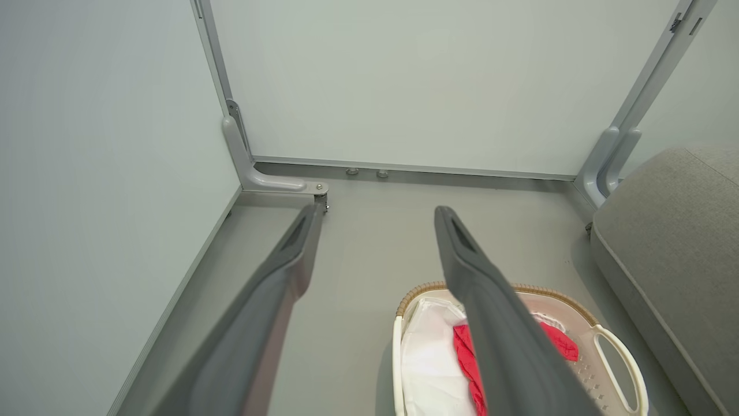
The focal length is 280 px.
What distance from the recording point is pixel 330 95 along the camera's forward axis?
2.161 feet

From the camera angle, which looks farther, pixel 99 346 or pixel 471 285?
pixel 99 346

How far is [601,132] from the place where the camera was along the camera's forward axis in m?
0.703

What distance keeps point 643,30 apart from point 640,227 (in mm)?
420

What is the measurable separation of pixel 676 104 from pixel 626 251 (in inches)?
18.12

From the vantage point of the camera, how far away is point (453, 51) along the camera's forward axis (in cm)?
59.2

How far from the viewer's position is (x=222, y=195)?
593mm

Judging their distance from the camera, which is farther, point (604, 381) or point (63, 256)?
point (604, 381)

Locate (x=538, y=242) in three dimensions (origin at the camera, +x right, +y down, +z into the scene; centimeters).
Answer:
(42.1, 11.4, 69.4)

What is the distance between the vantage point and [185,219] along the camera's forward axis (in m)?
0.473

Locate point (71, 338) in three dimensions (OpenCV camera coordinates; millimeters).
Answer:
(-320, 153, 280)

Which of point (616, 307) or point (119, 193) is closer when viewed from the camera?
point (119, 193)

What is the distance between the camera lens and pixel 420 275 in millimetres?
607

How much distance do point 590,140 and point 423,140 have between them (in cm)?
43.7

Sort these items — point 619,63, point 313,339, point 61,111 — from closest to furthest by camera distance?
point 61,111 < point 313,339 < point 619,63

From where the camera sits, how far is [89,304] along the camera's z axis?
30.2 cm

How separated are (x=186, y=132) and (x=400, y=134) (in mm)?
468

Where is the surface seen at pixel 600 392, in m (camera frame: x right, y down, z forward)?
(0.304, 0.258, 0.351)

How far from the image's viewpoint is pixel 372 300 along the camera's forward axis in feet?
1.832

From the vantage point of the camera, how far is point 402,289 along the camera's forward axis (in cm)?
57.9

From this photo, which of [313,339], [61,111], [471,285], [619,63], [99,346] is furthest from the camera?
[619,63]

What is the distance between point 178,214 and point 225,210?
0.504 feet

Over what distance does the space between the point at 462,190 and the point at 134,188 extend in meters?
0.753
